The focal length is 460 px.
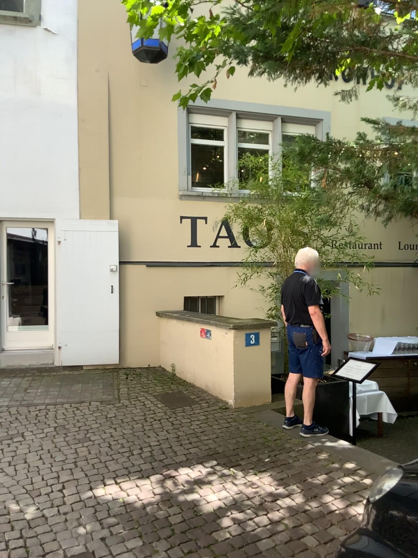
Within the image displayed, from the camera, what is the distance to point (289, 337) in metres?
4.35

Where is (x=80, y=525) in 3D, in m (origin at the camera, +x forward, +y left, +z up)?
(2.88, 0.81, -1.55)

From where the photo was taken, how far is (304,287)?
4.26 metres

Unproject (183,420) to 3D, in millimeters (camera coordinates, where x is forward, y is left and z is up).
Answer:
(4672, 273, -1447)

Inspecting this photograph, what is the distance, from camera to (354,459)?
3666 millimetres

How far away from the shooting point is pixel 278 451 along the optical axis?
3887mm

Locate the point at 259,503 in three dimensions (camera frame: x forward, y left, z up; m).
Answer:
(3.07, -0.33, -1.50)

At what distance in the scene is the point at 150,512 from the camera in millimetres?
3016

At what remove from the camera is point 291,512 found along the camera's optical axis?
2.96 meters

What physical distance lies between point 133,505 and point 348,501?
4.72 ft

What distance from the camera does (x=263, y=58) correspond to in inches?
169

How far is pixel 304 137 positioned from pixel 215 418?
294cm

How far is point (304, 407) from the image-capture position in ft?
14.2

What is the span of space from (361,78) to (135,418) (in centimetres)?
388

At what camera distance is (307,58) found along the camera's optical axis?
4.04 metres
